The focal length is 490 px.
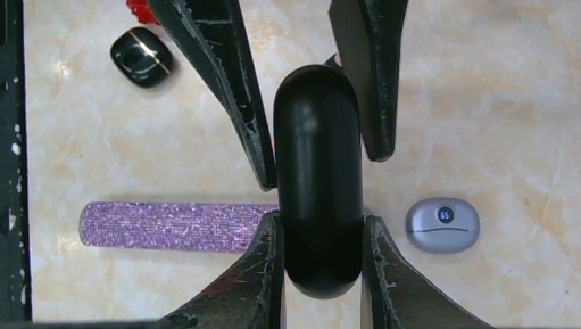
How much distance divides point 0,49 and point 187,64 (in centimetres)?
16.8

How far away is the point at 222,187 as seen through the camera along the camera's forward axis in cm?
44.4

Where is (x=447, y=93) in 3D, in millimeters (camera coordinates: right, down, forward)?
(148, -66, 448)

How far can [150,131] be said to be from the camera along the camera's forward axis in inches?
17.93

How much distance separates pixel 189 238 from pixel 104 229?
68 mm

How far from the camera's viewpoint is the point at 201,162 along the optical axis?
449mm

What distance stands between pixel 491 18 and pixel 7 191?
1.538 ft

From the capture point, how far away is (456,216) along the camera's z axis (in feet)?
1.322

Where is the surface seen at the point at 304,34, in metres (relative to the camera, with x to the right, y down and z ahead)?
(0.014, -0.122, 0.464)

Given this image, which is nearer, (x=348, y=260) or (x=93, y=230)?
(x=348, y=260)

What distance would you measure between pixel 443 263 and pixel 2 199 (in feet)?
1.268

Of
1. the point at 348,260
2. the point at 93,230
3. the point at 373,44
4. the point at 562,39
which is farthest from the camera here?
the point at 562,39

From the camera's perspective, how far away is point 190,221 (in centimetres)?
40.4

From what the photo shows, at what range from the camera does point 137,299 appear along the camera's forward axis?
432mm

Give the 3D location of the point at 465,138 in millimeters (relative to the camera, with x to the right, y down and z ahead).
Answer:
(162, -24, 441)

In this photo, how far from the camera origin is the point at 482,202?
430mm

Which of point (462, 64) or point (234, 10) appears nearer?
point (234, 10)

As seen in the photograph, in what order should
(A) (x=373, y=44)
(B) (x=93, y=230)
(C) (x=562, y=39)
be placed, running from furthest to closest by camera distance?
(C) (x=562, y=39)
(B) (x=93, y=230)
(A) (x=373, y=44)

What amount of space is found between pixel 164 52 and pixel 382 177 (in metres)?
0.223

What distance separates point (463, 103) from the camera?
0.446m

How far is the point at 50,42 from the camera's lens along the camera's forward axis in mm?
474

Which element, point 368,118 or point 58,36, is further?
point 58,36

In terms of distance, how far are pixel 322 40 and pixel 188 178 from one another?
17.6cm
